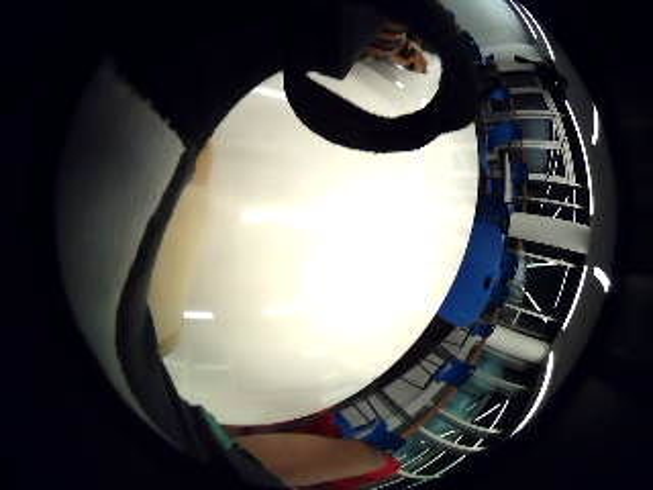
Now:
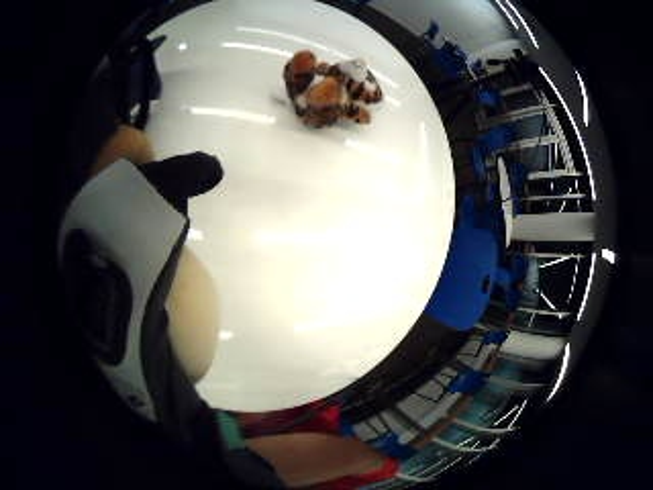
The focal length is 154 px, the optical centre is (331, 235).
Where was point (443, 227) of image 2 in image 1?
[469, 220]
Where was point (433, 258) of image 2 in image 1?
[458, 254]
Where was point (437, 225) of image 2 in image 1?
[466, 218]
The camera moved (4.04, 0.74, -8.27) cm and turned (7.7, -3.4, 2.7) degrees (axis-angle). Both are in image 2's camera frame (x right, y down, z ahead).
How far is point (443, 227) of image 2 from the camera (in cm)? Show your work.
In image 1: (469, 220)
Lens distortion: too large to triangulate
Depth ~ 34.0 cm
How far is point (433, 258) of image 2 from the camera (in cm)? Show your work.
In image 1: (458, 254)
Lens distortion: too large to triangulate
Depth ~ 32.2 cm
